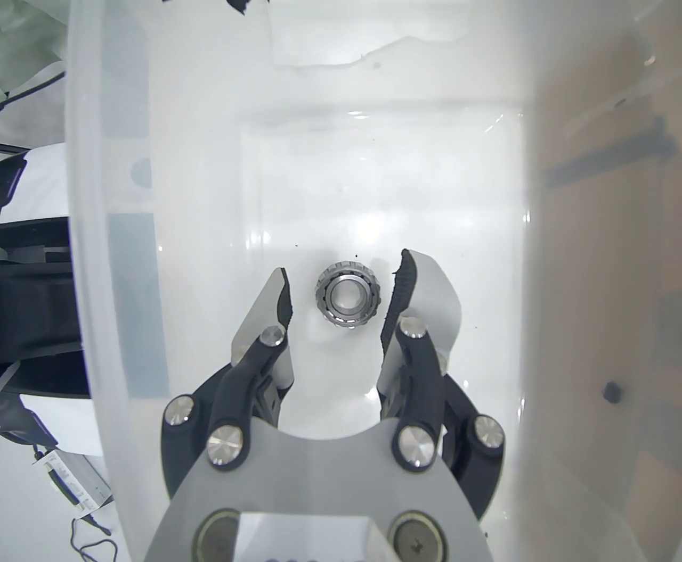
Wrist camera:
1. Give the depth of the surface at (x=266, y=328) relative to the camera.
Around 90 mm.
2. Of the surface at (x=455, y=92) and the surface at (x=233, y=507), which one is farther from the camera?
The surface at (x=455, y=92).
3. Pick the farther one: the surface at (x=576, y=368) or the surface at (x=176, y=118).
The surface at (x=176, y=118).
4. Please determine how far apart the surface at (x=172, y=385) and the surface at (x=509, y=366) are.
Around 213 mm.
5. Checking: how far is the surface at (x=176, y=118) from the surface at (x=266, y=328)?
Around 145 mm.
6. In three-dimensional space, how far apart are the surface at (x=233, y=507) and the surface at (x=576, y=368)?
Around 160 mm.
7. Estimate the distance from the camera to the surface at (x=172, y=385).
Around 160 mm.
